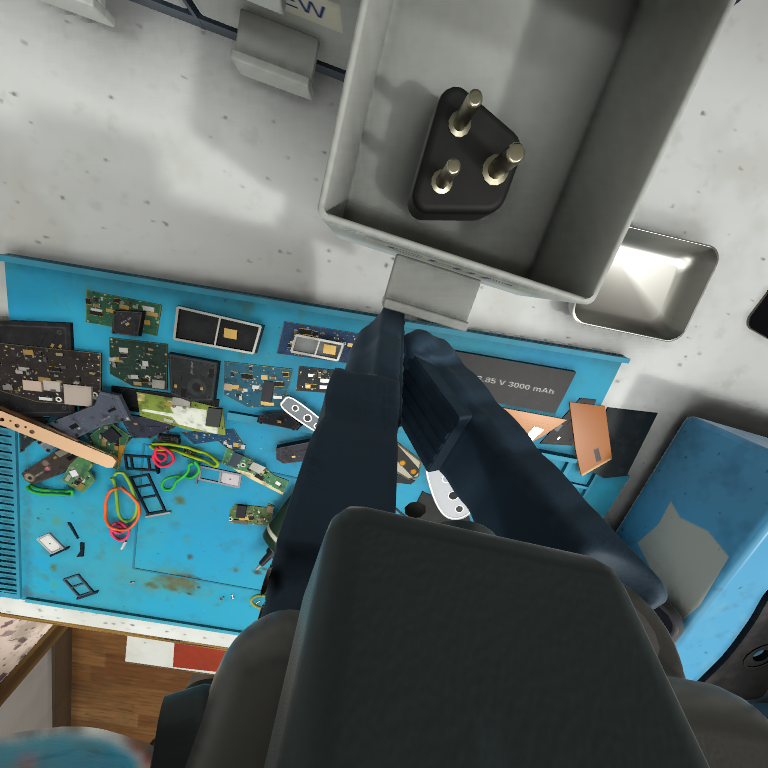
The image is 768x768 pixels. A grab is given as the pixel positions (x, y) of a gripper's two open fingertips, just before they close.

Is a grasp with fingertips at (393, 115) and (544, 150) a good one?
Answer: Yes

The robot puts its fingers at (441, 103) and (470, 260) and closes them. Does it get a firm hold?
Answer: No

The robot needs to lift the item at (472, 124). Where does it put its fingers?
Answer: [[409, 117], [516, 202]]

